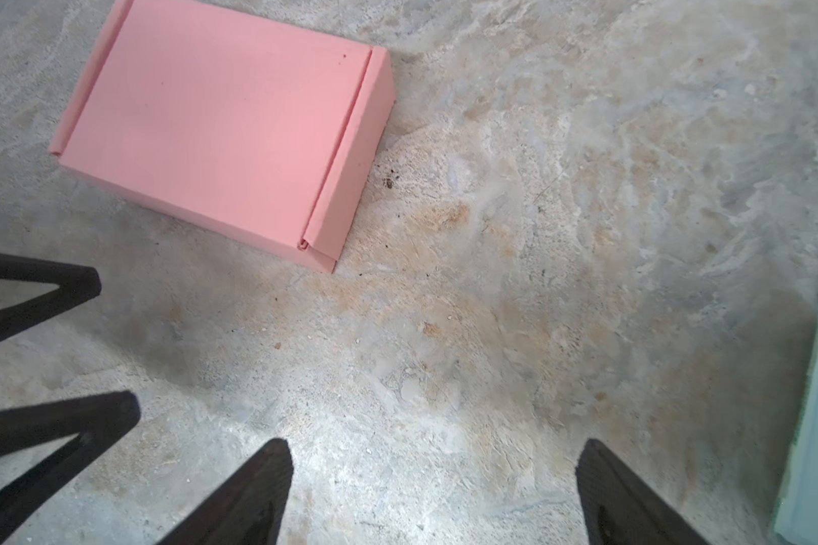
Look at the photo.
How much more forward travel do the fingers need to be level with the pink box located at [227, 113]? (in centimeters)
12.9cm.

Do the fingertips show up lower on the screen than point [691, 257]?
Yes.

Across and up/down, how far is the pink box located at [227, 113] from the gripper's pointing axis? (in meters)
Left 0.100m, up 0.074m.

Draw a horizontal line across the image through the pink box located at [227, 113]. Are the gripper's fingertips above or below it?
Below.

